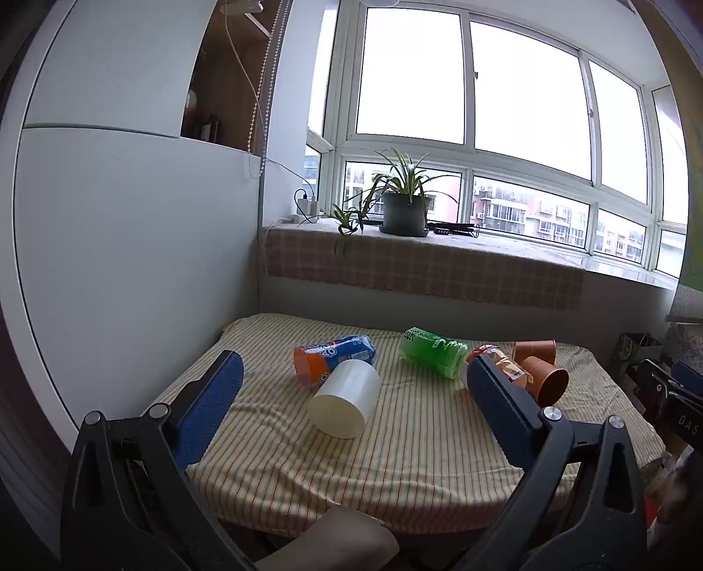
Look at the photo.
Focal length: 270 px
What's the distance from my viewpoint to the point at (358, 283)?
693 millimetres

Looking at this photo, what's the depth of the point at (514, 148)?
1195 millimetres

If you stretched a string from the point at (282, 290) straight to the point at (382, 298), how long would it be?
273 millimetres

In this picture, how far from the camera is the point at (282, 290)?
735 millimetres

Is the camera closer to the point at (456, 135) than to the point at (382, 298)? (yes/no)
No

